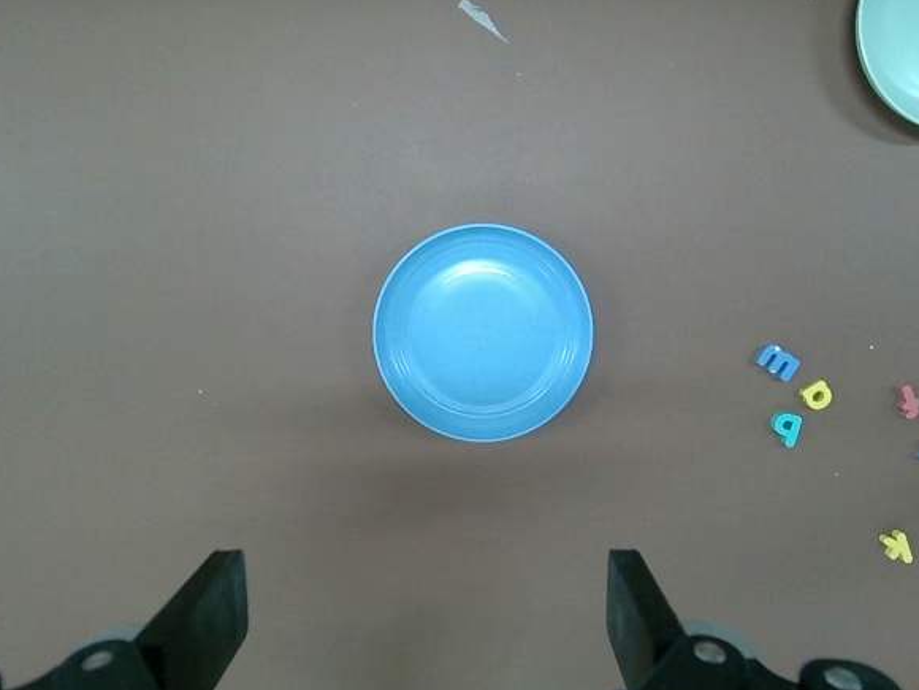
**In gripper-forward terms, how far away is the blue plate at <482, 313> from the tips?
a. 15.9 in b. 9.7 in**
a.

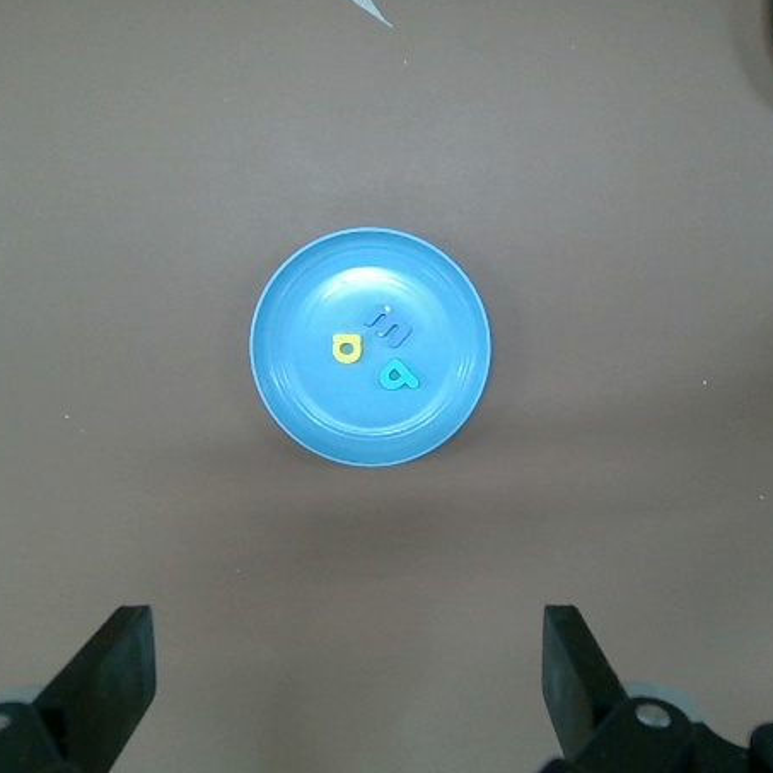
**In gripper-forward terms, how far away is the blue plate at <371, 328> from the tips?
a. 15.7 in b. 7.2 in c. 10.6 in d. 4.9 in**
a.

